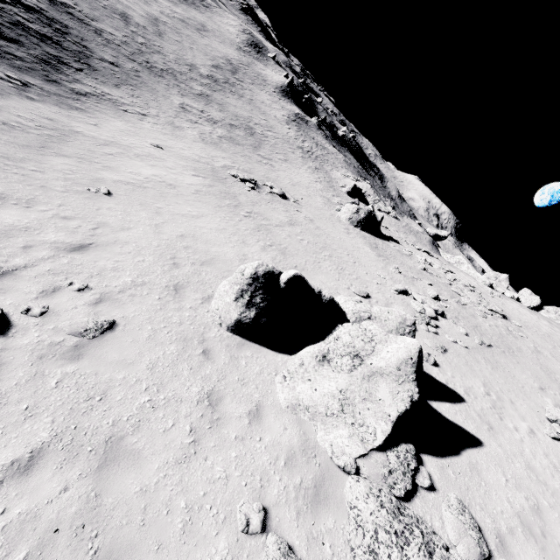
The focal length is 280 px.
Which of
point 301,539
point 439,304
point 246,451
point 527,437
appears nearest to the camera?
point 301,539

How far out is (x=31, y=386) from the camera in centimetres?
542

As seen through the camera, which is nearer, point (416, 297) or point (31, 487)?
point (31, 487)

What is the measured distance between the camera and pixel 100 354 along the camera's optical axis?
6477 millimetres

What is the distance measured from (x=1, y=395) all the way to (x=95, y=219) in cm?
746

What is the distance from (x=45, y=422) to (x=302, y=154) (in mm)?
58620

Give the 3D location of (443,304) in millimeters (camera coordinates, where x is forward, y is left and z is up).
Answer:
(18016, -10500, -1605)

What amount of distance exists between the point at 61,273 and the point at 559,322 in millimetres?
53159

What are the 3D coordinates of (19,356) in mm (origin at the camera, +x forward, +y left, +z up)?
(5758, 5353, -1574)

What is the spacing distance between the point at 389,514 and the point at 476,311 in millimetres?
17895

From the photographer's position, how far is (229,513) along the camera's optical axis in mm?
5039

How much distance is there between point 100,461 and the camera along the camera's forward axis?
4.94m

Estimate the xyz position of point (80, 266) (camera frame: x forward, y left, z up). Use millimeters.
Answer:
(8453, 6010, 409)

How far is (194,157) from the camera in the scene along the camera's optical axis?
80.5ft

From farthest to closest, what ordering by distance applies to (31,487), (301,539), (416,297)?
(416,297), (301,539), (31,487)

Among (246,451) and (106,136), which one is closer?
(246,451)

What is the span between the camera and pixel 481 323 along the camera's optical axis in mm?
17984

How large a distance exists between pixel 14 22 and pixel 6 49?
615 cm

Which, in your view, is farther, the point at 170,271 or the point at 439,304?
the point at 439,304

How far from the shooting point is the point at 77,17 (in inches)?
1284

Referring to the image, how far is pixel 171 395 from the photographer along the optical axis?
20.9 ft

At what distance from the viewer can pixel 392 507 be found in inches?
226

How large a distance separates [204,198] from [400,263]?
16512 mm
